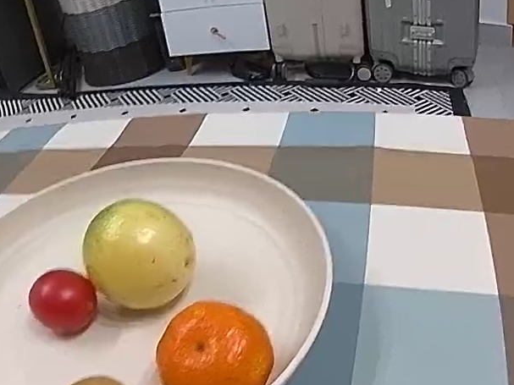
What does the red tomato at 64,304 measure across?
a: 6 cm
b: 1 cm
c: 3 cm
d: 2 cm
c: 3 cm

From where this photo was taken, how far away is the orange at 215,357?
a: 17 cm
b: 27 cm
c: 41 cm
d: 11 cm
a: 17 cm

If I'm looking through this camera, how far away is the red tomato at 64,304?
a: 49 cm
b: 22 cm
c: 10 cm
b: 22 cm

